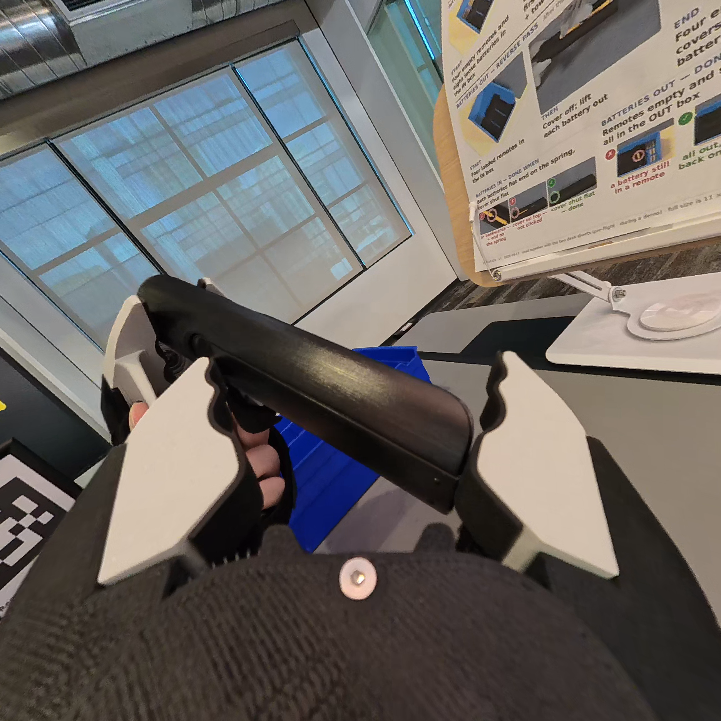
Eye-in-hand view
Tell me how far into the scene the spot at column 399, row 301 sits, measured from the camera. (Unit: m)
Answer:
The camera is 3.33 metres from the spot at column 399, row 301.
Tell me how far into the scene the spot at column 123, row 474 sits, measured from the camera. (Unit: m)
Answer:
The camera is 0.07 metres from the spot at column 123, row 474.
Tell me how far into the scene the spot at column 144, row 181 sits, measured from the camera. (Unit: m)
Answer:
The camera is 2.47 metres from the spot at column 144, row 181.
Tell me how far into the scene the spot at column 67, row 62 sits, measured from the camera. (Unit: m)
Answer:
The camera is 1.74 metres from the spot at column 67, row 62.
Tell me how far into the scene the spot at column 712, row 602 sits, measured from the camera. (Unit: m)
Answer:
The camera is 0.16 metres from the spot at column 712, row 602.
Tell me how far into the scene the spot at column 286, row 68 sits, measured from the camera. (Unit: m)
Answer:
The camera is 2.86 metres from the spot at column 286, row 68.
